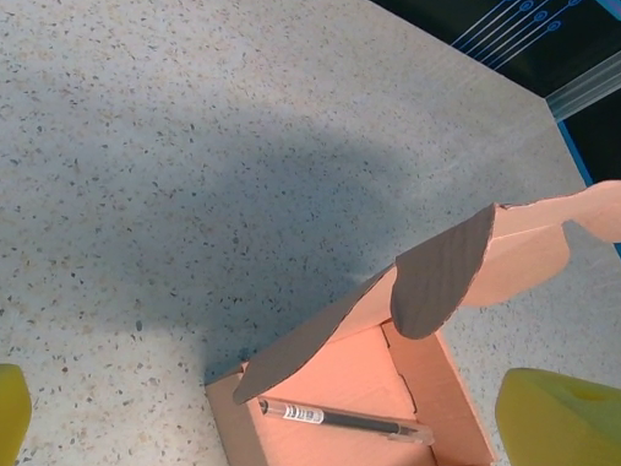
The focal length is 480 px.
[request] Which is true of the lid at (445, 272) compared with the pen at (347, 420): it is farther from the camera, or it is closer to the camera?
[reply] closer
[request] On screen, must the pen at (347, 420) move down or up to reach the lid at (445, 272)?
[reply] up
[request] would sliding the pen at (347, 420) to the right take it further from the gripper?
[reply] yep
